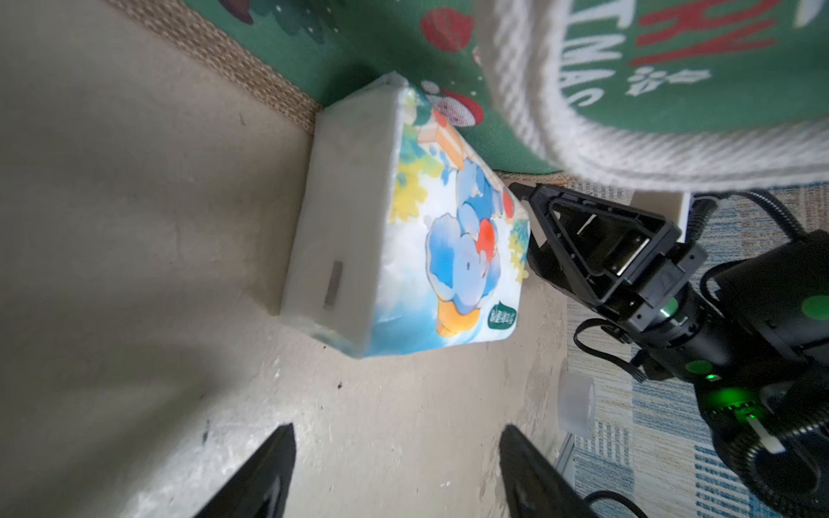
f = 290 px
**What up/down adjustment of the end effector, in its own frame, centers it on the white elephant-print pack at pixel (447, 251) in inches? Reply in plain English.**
Offset is 1.4 inches up.

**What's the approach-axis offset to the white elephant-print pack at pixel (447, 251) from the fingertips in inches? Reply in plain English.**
Approximately 1.6 inches.

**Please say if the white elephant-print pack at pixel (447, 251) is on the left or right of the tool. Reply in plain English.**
Right!

